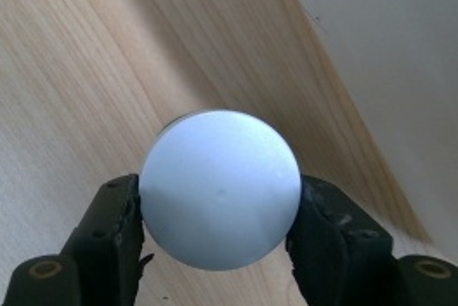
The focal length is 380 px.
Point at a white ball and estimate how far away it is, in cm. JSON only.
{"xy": [219, 188], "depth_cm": 8.8}
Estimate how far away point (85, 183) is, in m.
0.143
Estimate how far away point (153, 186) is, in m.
0.089
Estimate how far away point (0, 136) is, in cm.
13.9
